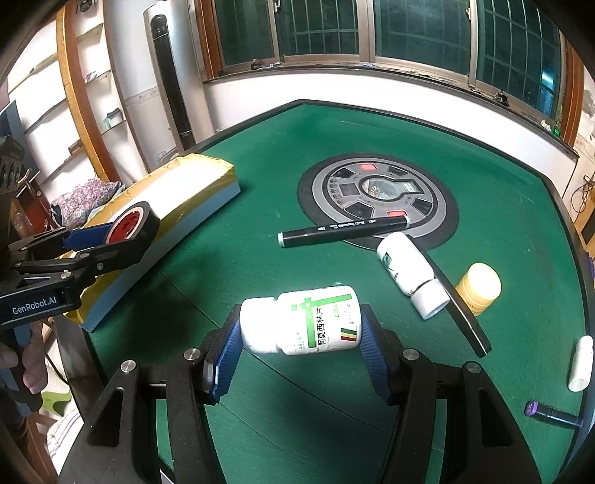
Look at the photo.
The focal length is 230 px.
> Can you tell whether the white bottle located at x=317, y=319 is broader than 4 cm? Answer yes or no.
No
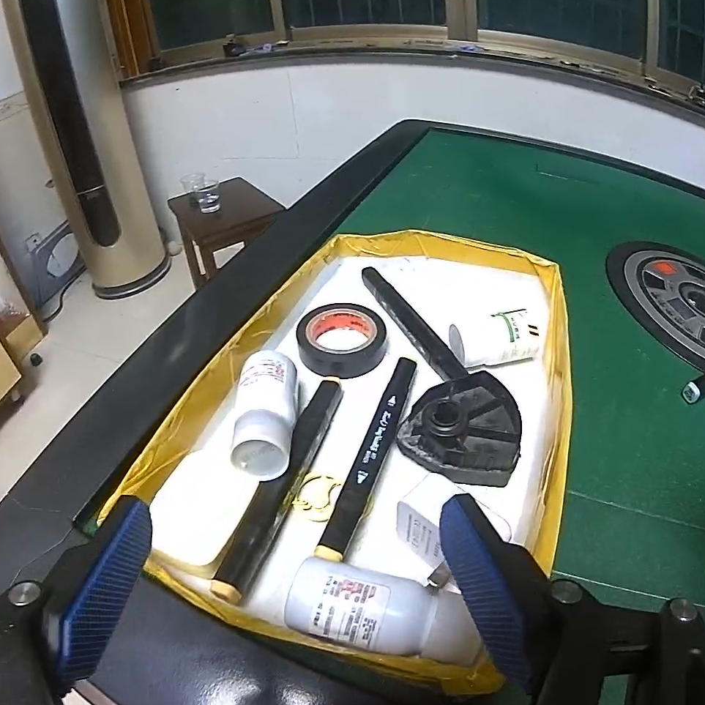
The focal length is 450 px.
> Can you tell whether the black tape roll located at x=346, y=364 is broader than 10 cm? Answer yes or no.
No
